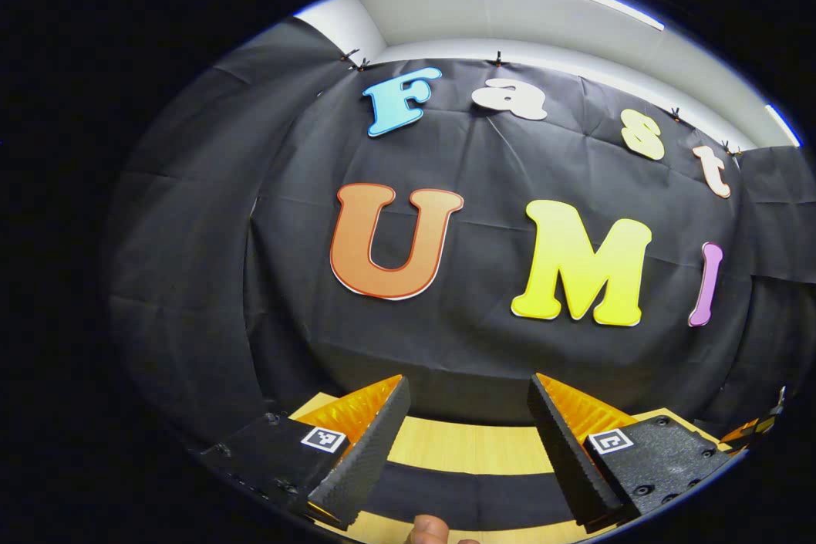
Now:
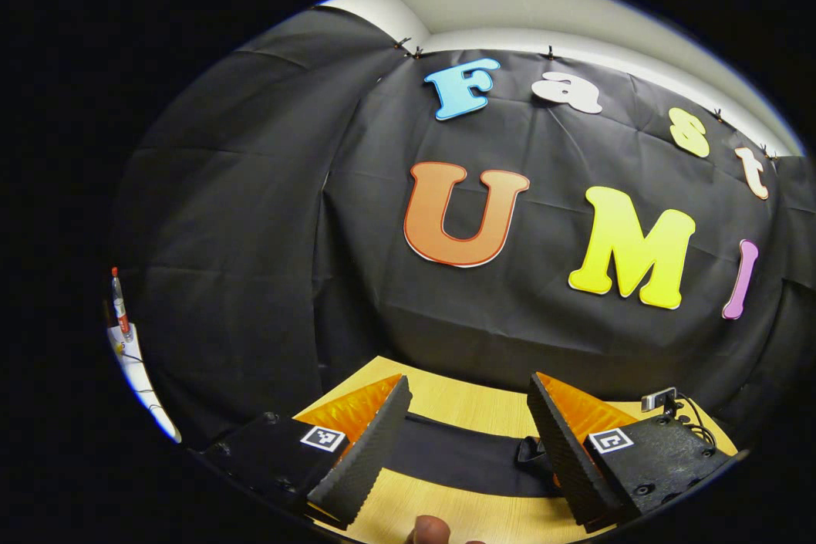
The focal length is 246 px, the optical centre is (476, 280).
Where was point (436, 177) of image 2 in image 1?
[362, 200]
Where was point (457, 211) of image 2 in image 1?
[386, 237]
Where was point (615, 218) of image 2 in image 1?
[561, 234]
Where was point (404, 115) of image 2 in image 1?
[336, 132]
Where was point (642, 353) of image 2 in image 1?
[602, 375]
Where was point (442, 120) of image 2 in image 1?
[374, 137]
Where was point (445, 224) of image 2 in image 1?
[372, 253]
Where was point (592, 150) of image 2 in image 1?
[534, 160]
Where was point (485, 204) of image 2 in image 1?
[415, 228]
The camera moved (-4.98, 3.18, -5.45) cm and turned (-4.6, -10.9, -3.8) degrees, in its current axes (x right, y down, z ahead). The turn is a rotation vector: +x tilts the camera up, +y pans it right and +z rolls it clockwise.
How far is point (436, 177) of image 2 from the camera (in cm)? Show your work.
In image 1: (362, 200)
Lens distortion: too large to triangulate
Depth by eye: about 60.8 cm
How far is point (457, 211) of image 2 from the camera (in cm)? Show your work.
In image 1: (386, 237)
Lens distortion: too large to triangulate
Depth by eye: about 60.1 cm
